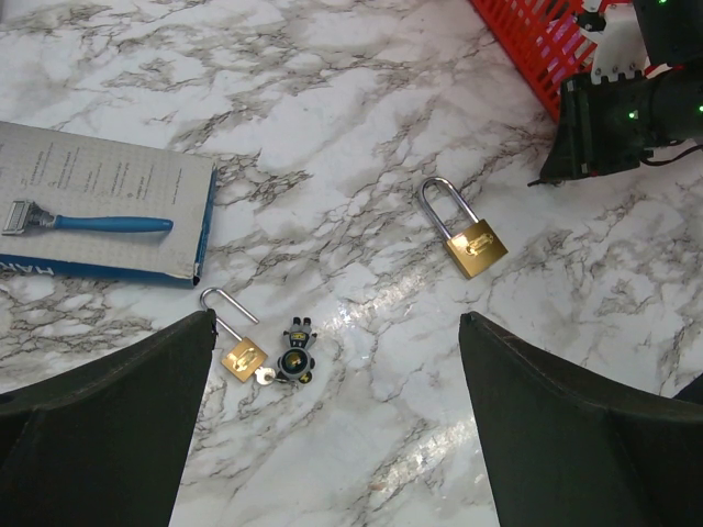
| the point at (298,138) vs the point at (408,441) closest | The point at (408,441) |
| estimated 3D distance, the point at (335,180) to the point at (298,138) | 60 mm |
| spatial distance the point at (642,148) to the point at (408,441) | 341 mm |
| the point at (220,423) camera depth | 343 mm |
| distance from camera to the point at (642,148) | 392 mm |
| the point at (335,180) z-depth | 444 mm |
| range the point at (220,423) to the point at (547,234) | 394 mm |
